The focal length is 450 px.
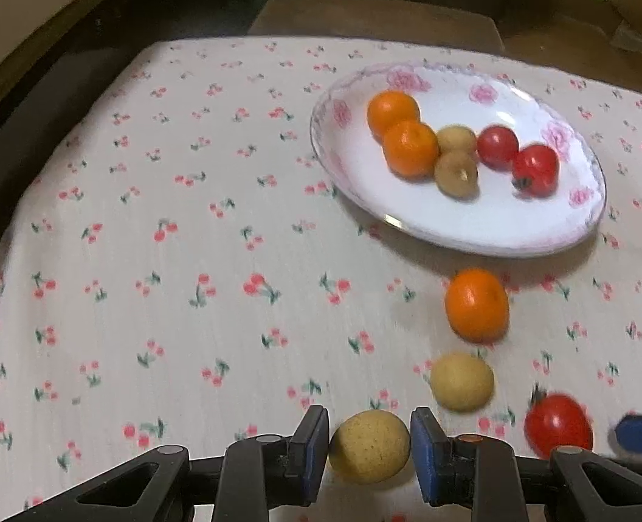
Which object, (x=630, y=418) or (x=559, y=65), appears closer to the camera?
(x=630, y=418)

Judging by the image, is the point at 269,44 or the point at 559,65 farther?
the point at 559,65

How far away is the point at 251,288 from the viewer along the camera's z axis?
22.7 cm

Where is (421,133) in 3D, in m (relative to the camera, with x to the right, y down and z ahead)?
(0.057, -0.075, 0.254)

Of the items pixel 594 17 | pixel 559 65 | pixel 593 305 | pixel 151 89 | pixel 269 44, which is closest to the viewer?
pixel 593 305

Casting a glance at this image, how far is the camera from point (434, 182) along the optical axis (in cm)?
27.0

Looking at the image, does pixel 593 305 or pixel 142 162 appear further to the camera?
pixel 142 162

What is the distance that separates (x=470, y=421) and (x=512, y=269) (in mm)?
94

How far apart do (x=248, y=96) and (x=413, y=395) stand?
25.4cm

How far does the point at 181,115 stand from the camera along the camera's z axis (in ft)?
1.044

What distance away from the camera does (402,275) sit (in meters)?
0.234

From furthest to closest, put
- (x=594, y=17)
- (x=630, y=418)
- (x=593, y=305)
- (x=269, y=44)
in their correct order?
(x=594, y=17), (x=269, y=44), (x=593, y=305), (x=630, y=418)

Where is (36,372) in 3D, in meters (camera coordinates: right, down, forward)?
(-0.143, 0.049, 0.189)

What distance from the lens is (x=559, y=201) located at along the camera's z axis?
0.849 feet

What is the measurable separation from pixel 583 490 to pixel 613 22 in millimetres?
1578

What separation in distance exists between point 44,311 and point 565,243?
273 mm

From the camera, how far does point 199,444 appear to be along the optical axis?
7.06 inches

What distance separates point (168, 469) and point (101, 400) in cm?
12.4

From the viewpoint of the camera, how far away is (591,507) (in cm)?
5.9

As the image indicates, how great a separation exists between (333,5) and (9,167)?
1.306ft

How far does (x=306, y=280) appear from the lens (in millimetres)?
231

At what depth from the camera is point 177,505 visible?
7.9 centimetres

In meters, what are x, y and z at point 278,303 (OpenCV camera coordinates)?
(-0.021, 0.021, 0.222)
